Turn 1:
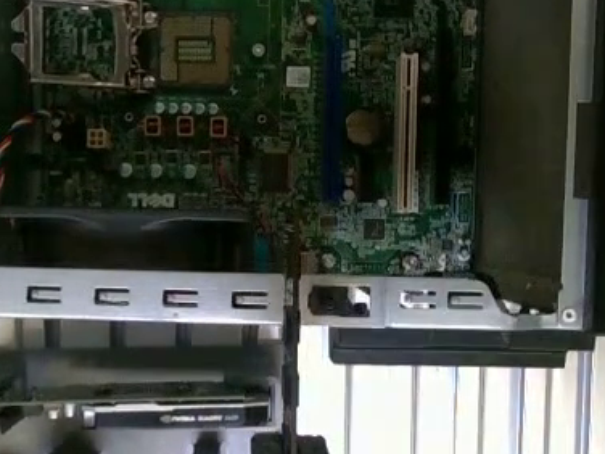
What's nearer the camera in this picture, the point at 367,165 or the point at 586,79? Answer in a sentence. The point at 586,79 sits closer.
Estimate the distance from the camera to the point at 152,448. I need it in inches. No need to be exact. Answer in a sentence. I'd estimate 14 inches.
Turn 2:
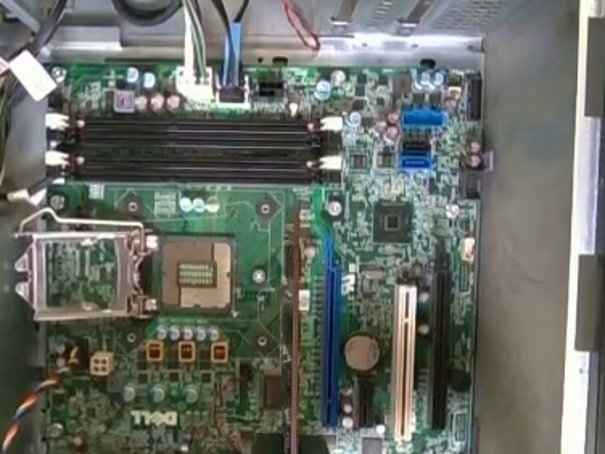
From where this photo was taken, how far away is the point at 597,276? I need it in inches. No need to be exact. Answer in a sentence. It's roughly 8 inches from the lens.
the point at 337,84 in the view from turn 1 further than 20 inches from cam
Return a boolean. False
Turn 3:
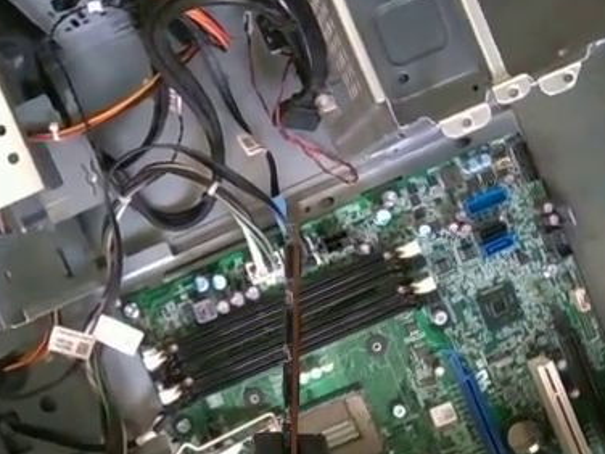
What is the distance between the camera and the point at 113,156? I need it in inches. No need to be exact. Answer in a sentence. It's about 14 inches away.
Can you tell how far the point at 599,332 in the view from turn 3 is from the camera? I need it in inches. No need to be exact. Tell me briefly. Looks like 14 inches.
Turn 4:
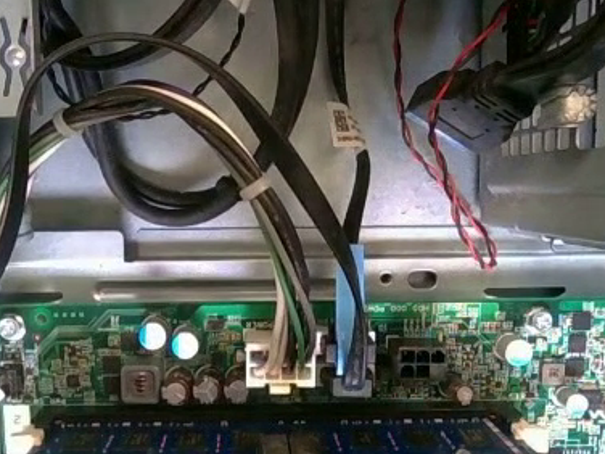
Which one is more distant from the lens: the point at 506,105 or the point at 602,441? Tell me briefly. the point at 602,441
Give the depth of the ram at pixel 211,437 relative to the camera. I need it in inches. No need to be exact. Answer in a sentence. Its depth is about 7 inches.
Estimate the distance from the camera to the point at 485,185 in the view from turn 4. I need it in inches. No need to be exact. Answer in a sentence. The depth is 8 inches.
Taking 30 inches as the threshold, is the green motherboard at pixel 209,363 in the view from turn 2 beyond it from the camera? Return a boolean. False
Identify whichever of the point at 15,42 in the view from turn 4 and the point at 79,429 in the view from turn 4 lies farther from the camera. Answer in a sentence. The point at 79,429 in the view from turn 4, it's more distant.
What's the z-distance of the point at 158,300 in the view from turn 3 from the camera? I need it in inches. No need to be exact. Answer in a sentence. It's roughly 14 inches from the lens.
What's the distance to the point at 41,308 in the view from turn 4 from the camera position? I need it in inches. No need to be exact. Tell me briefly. Roughly 7 inches.
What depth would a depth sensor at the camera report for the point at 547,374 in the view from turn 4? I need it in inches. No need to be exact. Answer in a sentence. I'd estimate 8 inches.
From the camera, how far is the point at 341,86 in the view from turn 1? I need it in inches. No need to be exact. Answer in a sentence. It's 14 inches away.
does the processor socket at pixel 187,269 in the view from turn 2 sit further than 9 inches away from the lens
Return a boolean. True
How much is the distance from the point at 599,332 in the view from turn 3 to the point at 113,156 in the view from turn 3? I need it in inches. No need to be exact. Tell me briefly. 11 inches or so.
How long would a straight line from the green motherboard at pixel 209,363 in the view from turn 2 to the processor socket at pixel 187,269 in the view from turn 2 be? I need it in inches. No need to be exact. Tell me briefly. Straight line: 2 inches.
